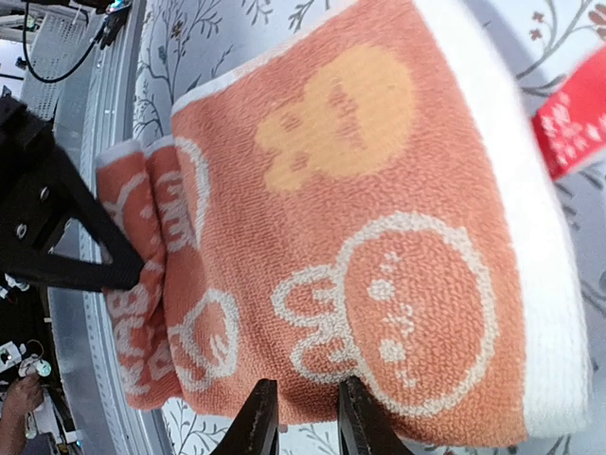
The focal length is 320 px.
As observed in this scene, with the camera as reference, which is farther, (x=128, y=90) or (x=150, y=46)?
(x=128, y=90)

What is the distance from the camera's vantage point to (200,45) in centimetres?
16.7

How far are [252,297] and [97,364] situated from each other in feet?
0.970

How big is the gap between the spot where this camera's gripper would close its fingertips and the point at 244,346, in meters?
0.027

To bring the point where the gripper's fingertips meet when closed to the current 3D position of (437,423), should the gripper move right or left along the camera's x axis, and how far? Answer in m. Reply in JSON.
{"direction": "right", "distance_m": 0.033}

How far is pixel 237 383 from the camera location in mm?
108

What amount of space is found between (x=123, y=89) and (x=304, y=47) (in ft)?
0.823

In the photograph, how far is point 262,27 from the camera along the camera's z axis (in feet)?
0.436

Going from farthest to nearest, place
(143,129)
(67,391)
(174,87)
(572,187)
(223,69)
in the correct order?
(67,391) > (143,129) > (174,87) > (223,69) > (572,187)

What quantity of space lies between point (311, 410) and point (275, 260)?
0.168 ft

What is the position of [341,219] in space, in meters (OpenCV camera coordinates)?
(0.010, -0.002, 0.090)

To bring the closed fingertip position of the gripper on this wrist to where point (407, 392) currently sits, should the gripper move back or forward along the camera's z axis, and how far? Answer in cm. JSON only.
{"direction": "back", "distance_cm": 1.9}

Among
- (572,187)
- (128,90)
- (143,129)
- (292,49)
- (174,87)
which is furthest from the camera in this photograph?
(128,90)

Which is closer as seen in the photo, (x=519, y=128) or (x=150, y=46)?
(x=519, y=128)

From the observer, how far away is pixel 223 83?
12.1cm

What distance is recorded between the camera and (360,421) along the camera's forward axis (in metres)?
0.067

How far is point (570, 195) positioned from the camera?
0.202 ft

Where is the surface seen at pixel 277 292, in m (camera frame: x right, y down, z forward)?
(-0.008, 0.021, 0.100)

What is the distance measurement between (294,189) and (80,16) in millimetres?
779

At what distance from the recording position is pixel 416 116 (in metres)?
0.078

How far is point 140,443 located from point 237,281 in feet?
0.790

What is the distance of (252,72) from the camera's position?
113mm

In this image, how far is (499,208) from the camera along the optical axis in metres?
0.066

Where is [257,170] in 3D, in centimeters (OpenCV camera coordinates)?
(-1.6, -1.9, 10.8)

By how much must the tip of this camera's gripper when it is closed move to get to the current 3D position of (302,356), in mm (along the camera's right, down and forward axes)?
(-2, -12, 1)

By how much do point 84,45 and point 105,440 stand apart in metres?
0.676

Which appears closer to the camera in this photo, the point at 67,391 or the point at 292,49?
the point at 292,49
